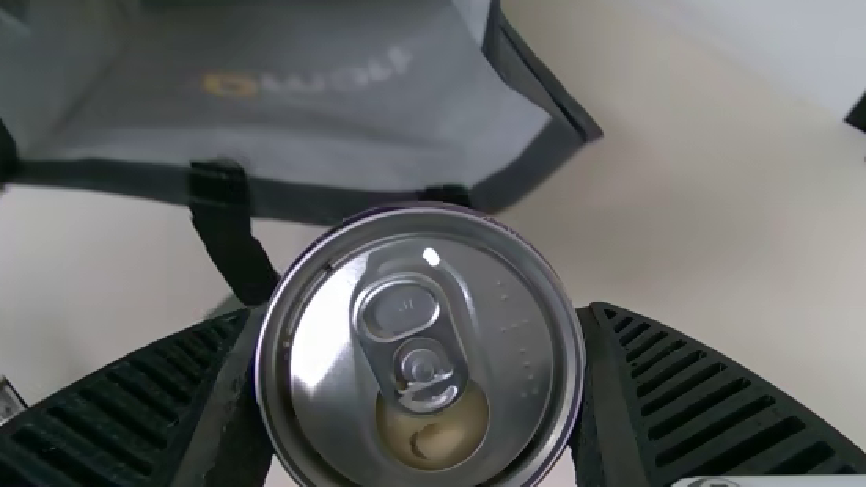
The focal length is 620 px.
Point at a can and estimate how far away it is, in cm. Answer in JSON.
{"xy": [421, 346], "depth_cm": 9.8}
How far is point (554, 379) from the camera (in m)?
0.103
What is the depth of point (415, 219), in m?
0.102
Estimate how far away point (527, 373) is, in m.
0.103
